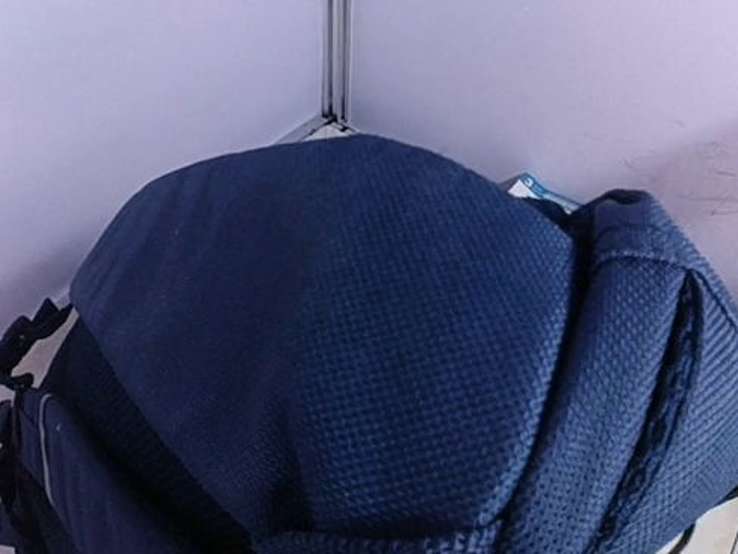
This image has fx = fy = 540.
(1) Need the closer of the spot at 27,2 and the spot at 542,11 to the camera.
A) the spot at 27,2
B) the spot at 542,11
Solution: A
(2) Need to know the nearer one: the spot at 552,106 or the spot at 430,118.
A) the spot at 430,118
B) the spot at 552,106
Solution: B
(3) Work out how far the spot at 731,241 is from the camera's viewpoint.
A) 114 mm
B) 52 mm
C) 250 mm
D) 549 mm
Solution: D
